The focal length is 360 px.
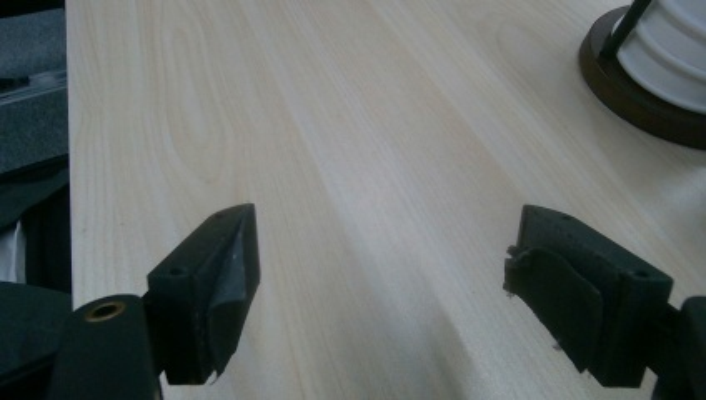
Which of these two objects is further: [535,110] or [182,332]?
[535,110]

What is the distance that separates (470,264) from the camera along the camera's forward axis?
14.6cm

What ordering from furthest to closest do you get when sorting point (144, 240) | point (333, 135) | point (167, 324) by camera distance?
point (333, 135), point (144, 240), point (167, 324)

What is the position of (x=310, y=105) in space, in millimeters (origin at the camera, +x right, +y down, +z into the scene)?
(-22, -50, 194)

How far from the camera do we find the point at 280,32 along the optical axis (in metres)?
0.227

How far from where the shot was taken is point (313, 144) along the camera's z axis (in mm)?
179

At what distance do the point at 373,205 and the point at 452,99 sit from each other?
80 millimetres

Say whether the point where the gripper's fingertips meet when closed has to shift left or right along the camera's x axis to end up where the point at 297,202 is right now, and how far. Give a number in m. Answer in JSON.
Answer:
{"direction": "left", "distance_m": 0.033}

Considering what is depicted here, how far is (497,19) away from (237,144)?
0.183 meters

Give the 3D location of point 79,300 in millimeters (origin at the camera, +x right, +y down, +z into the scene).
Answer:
(-106, 39, 140)

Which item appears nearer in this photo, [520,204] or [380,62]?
[520,204]

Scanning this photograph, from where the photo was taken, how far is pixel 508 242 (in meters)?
0.151

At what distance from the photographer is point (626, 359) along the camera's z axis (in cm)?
6.6

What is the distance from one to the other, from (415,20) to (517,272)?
193 millimetres

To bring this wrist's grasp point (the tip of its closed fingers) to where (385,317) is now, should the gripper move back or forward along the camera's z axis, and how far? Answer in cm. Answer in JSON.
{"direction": "forward", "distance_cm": 2.3}

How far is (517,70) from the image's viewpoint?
0.679ft

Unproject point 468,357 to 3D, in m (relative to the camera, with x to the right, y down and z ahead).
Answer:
(0.041, 0.056, 0.127)

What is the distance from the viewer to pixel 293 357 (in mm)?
128

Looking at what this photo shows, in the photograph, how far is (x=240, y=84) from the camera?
0.666 feet

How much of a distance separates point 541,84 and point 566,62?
0.090 feet

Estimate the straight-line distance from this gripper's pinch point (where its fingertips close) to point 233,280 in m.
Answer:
0.049

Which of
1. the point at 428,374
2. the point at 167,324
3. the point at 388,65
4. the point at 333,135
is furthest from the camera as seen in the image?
the point at 388,65

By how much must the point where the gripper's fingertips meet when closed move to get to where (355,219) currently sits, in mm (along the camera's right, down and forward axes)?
(-7, 2, 45)

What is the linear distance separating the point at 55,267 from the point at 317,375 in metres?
0.223

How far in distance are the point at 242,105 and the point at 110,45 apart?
0.105m

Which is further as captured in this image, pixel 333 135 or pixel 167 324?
pixel 333 135

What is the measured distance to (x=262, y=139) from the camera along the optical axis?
0.595ft
